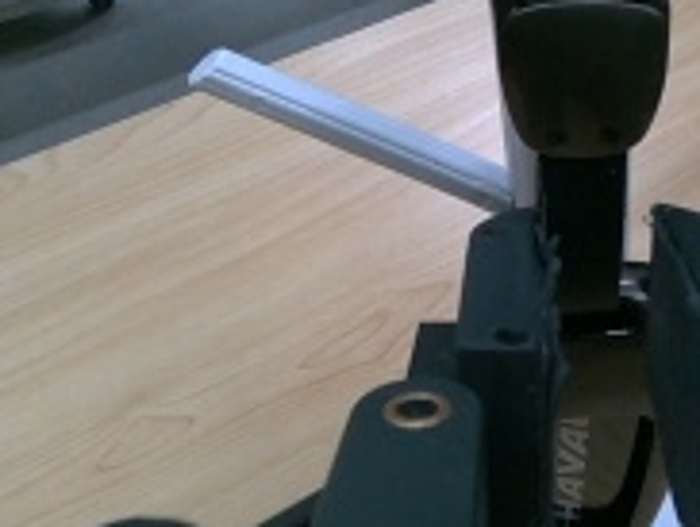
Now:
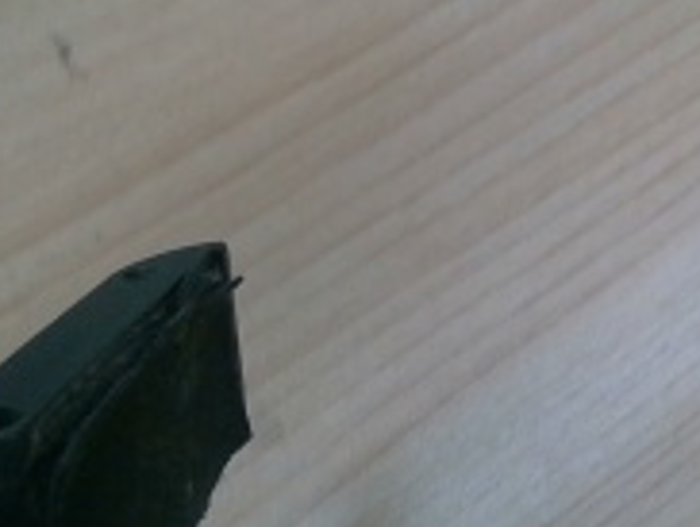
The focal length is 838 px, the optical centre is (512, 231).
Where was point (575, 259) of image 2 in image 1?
out of view
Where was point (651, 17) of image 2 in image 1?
out of view
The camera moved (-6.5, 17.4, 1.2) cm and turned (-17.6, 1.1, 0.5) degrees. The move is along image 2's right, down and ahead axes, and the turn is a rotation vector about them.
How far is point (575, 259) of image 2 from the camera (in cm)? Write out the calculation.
In image 1: out of view, so can't triangulate
Depth by eye ~ 15.1 cm
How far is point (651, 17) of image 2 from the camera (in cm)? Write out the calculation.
In image 1: out of view, so can't triangulate
Depth by eye ~ 17.8 cm
